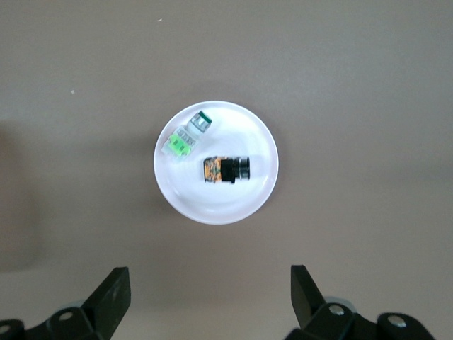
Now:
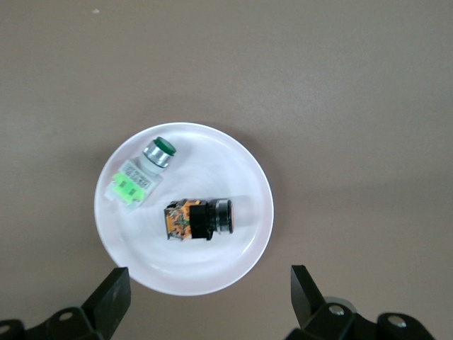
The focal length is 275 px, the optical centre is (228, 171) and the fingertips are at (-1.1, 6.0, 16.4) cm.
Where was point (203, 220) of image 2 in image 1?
[230, 169]
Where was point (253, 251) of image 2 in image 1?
[262, 193]
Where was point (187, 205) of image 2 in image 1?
[218, 159]
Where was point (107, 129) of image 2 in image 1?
[163, 104]
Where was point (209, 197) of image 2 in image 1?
[233, 155]
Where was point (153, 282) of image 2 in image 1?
[192, 213]
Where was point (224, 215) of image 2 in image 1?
[244, 167]
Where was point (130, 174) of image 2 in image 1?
[181, 135]
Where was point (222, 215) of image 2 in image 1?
[243, 167]
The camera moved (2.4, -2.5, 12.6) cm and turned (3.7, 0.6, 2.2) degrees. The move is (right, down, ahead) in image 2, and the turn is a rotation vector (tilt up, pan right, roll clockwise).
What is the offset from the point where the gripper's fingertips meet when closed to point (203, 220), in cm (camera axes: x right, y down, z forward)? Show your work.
Same point in image 1: (230, 169)
Lens distortion: small
Without the rotation = (230, 169) rotated by (-3.7, -0.6, -2.2) degrees = (227, 187)
Parallax in y = 187 - 220 = -33 px
Pixels from centre = 187 - 171 = 16 px
Depth = (focal length × move down - pixels from centre × move ahead) / parallax = (275 × (-2.5) - 16 × 12.6) / (-33) = (-687.5 - 201.6) / (-33) = -889.1 / (-33) = 26.9 cm
Right of the camera = (x - centre x) × depth / focal length = (203 - 228) × 26.9 / 275 = -2.4 cm
Down from the camera = (y - centre y) × depth / focal length = (220 - 171) × 26.9 / 275 = 4.8 cm
From the fingertips = (right, down, depth) - fingertips = (-2.4, 4.8, 26.9) - (-1.1, 6.0, 16.4) = (-1.3, -1.2, 10.5) cm
Would closing now pinch that exact spot? no
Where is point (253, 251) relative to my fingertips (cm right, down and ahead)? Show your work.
Same point in image 1: (262, 193)
Lens distortion: small
Without the rotation = (262, 193) rotated by (-3.7, -0.6, -2.2) degrees = (260, 210)
Parallax in y = 210 - 251 = -41 px
Pixels from centre = 210 - 171 = 39 px
Depth = (focal length × move down - pixels from centre × move ahead) / parallax = (275 × (-2.5) - 39 × 12.6) / (-41) = (-687.5 - 491.4) / (-41) = -1178.9 / (-41) = 28.8 cm
Right of the camera = (x - centre x) × depth / focal length = (253 - 228) × 28.8 / 275 = 2.6 cm
Down from the camera = (y - centre y) × depth / focal length = (251 - 171) × 28.8 / 275 = 8.4 cm
From the fingertips = (right, down, depth) - fingertips = (2.6, 8.4, 28.8) - (-1.1, 6.0, 16.4) = (3.7, 2.4, 12.4) cm
Would closing now pinch that exact spot? no
